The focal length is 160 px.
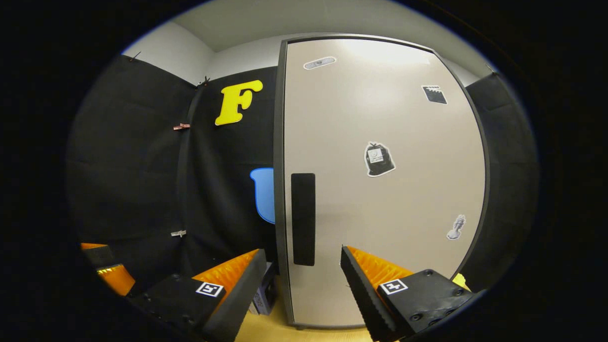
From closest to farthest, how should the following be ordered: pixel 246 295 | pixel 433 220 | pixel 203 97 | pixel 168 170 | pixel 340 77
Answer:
1. pixel 246 295
2. pixel 433 220
3. pixel 340 77
4. pixel 168 170
5. pixel 203 97

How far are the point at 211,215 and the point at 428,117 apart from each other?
886 mm

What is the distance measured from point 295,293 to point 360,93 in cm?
39.1

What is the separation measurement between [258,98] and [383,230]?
2.672 feet

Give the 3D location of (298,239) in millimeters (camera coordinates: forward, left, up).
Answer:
(195, 7, -103)

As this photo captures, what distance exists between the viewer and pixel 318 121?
216 mm

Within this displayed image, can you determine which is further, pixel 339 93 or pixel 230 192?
pixel 230 192

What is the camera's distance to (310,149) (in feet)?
0.709

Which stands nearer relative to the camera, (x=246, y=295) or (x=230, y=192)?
(x=246, y=295)

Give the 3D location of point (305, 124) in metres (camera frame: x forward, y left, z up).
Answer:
(0.221, -0.002, 0.076)

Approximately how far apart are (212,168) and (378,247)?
0.756 m

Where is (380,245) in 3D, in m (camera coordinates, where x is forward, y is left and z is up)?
(0.181, -0.107, -0.116)

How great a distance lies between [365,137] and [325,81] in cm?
12.2

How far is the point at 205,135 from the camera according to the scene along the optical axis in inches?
28.30

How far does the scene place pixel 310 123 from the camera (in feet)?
0.719

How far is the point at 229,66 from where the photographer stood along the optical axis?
0.813 meters

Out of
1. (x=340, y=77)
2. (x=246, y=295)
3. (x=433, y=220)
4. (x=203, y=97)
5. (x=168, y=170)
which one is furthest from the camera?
(x=203, y=97)

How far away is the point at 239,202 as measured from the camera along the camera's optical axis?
66.3cm

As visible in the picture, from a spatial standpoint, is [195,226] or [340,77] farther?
[195,226]

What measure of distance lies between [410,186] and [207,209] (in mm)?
820

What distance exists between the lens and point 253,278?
92 millimetres

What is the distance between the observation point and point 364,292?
6.2 cm

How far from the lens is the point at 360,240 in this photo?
18.9 centimetres
